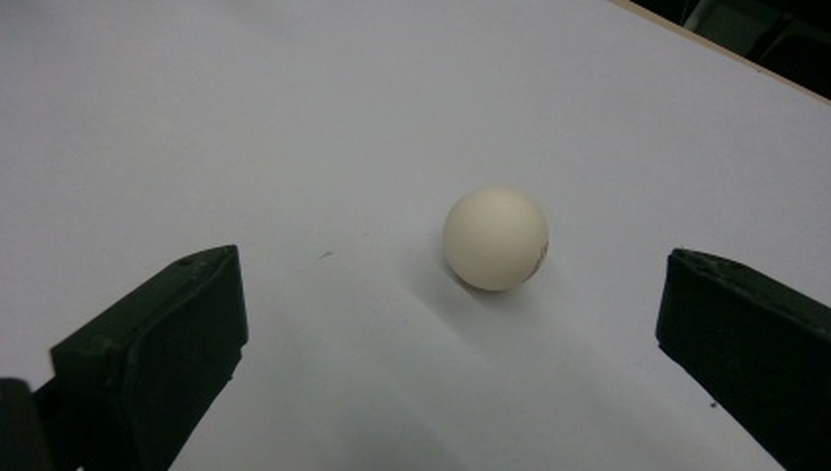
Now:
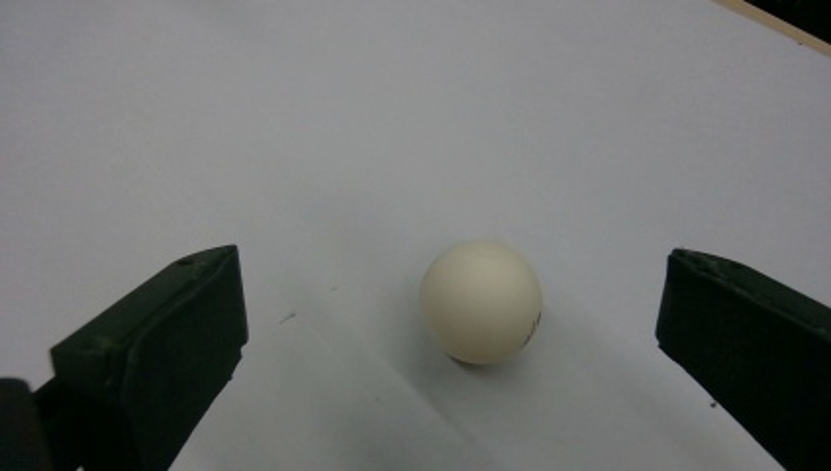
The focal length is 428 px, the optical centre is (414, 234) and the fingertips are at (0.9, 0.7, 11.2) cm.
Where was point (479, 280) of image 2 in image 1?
[494, 217]
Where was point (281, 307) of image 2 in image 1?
[320, 245]
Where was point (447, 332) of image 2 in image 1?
[466, 262]
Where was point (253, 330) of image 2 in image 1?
[295, 264]
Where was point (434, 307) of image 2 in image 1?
[454, 240]
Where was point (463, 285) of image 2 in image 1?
[481, 222]
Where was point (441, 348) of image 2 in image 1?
[460, 277]
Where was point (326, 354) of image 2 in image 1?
[359, 284]
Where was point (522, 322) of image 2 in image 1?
[532, 251]
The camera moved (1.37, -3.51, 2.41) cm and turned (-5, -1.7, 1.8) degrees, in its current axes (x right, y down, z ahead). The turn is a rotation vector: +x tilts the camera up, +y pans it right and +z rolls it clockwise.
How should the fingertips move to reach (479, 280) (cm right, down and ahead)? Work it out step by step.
Match in image 1: (494, 217)
Lens distortion: small
With the camera's turn undone = (494, 217) rotated by (5, 1.7, -1.8) degrees = (507, 176)
Shift in y = 176 − 280 = -104 px
Pixels from centre = 176 − 234 = -58 px
Depth = (focal length × move down − pixels from centre × move ahead) / shift = (428 × (-3.51) − (-58) × 2.41) / (-104) = (-1502.28 − (-139.78)) / (-104) = -1362.5 / (-104) = 13.1 cm
Right of the camera = (x − centre x) × depth / focal length = (479 − 414) × 13.1 / 428 = 2.0 cm
Down from the camera = (y − centre y) × depth / focal length = (280 − 234) × 13.1 / 428 = 1.4 cm
Offset = (right, down, depth) − fingertips = (2.0, 1.4, 13.1) − (0.9, 0.7, 11.2) = (1.1, 0.7, 1.9) cm
Between the fingers? no
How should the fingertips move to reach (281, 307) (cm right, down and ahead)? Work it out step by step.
Match in image 1: (320, 245)
Lens distortion: small
With the camera's turn undone = (320, 245) rotated by (5, 1.7, -1.8) degrees = (333, 210)
Shift in y = 210 − 307 = -97 px
Pixels from centre = 210 − 234 = -24 px
Depth = (focal length × move down − pixels from centre × move ahead) / shift = (428 × (-3.51) − (-24) × 2.41) / (-97) = (-1502.28 − (-57.84)) / (-97) = -1444.44 / (-97) = 14.9 cm
Right of the camera = (x − centre x) × depth / focal length = (281 − 414) × 14.9 / 428 = -4.6 cm
Down from the camera = (y − centre y) × depth / focal length = (307 − 234) × 14.9 / 428 = 2.5 cm
Offset = (right, down, depth) − fingertips = (-4.6, 2.5, 14.9) − (0.9, 0.7, 11.2) = (-5.5, 1.8, 3.7) cm
Between the fingers? no
